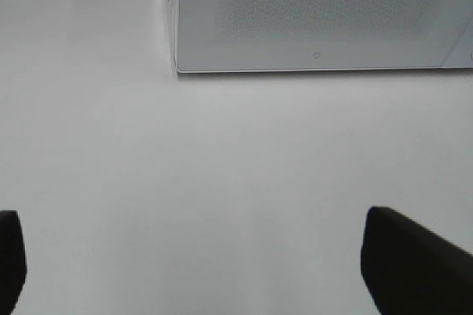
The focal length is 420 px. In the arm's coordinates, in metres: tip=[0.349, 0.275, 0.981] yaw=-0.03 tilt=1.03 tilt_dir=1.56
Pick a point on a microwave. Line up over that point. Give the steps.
Microwave: pixel (328, 6)
Spot straight below the gripper: below the picture
Gap right in the picture ≈ 0.145 m
Gap up in the picture ≈ 0.345 m
Picture right, in the arm's axes = (cos(yaw), sin(yaw)) = (cos(-0.03), sin(-0.03)) = (1.000, -0.030)
Picture up, in the arm's axes = (-sin(yaw), cos(yaw)) = (0.030, 1.000)
Move = gap right × picture right + gap up × picture up = 0.145 × (1.000, -0.030) + 0.345 × (0.030, 1.000) = (0.155, 0.341) m
Goal = tip + move = (0.349, 0.275) + (0.155, 0.341) = (0.504, 0.616) m
Length of the move = √(0.155² + 0.341²) = 0.375 m
Lined up before moving (within 0.02 m)? 0.375 ≥ 0.02, so no
